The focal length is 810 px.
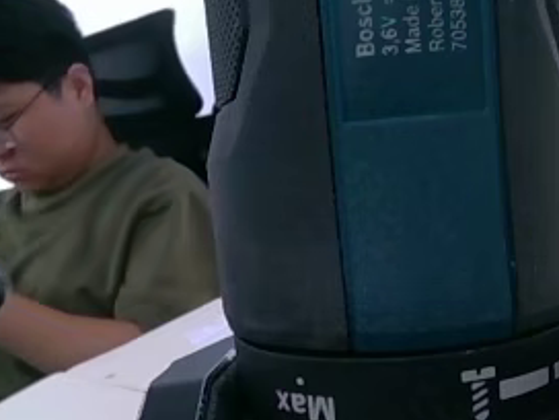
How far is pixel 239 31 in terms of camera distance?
73 mm

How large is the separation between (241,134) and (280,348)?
2.0 cm

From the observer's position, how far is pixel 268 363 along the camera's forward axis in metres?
0.08

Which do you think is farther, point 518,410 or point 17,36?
point 17,36

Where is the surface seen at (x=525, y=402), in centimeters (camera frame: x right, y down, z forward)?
(2.3, 1.8, 7.1)

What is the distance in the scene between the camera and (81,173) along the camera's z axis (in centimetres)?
110.7

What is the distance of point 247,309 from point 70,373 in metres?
0.59

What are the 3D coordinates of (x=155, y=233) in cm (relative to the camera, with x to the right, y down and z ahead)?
(-14.5, 3.0, 95.7)

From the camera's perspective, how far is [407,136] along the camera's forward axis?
68 mm

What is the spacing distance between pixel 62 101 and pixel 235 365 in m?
1.04

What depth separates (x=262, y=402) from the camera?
0.08 m

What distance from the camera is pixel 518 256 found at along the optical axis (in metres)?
0.07

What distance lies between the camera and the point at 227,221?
3.02 inches

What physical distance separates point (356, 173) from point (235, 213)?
0.042 ft

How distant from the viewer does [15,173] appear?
42.75 inches

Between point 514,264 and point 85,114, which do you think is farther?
point 85,114

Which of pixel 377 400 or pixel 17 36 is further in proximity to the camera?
pixel 17 36

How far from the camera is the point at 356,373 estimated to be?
0.231ft

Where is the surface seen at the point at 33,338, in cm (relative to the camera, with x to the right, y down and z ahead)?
(-27.1, 14.4, 89.6)
